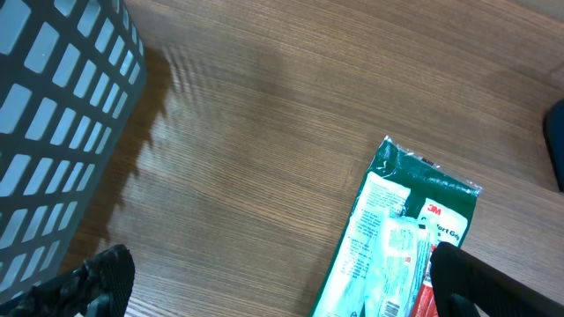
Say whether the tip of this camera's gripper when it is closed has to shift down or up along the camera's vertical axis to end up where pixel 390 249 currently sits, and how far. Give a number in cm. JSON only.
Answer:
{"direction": "down", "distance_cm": 5.6}

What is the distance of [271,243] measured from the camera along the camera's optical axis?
0.313 m

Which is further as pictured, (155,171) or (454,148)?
(454,148)

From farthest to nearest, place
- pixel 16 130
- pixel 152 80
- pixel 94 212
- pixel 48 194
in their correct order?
pixel 152 80
pixel 94 212
pixel 48 194
pixel 16 130

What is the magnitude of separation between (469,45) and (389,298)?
329 mm

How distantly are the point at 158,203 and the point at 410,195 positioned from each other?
0.912 ft

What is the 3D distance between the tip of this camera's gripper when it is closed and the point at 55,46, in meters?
0.173

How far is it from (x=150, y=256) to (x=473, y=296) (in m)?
0.302

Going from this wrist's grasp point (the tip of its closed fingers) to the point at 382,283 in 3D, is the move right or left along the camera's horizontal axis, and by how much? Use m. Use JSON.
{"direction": "right", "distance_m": 0.101}

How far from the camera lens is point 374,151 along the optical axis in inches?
13.28

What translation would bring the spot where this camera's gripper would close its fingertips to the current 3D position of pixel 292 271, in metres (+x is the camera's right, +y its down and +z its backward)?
(0.011, 0.089, -0.216)

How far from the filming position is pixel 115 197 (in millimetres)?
303

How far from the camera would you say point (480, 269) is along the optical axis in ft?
0.250

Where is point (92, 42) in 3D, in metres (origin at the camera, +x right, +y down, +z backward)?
(-0.129, -0.079, -0.192)

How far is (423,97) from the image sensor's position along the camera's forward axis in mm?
352

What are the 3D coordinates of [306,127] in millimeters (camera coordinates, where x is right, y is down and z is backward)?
(27, -37, -333)

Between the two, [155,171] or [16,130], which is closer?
[16,130]

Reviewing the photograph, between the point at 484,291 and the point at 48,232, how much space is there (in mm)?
285

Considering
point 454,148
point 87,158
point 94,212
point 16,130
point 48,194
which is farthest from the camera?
point 454,148

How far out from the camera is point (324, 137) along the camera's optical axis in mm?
334

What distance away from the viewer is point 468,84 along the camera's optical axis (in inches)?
14.18

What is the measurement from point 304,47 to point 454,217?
0.864 ft

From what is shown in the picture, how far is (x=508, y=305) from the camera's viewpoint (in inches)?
2.54

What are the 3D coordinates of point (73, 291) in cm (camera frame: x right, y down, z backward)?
(-4.9, 3.1, -6.7)

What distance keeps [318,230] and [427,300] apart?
0.127 meters

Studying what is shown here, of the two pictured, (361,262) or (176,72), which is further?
(176,72)

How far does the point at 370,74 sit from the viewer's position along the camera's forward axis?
349mm
